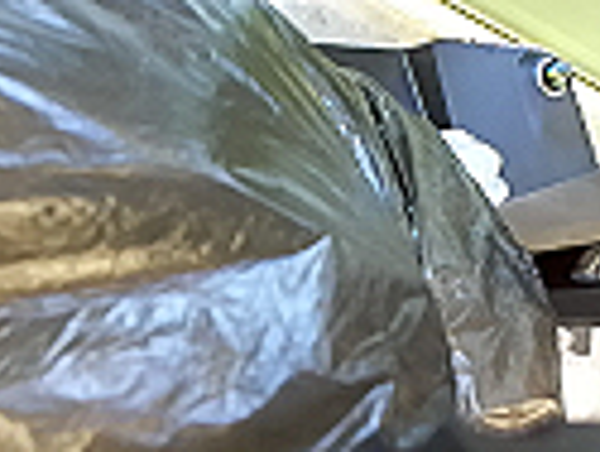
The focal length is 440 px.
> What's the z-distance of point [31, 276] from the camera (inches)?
about 3.7 inches
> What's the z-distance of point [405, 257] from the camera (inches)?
about 5.1 inches
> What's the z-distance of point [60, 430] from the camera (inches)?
about 3.4 inches
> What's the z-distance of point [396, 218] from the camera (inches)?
about 5.5 inches
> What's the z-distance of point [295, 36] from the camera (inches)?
about 6.3 inches
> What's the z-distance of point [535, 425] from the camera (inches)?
about 5.5 inches
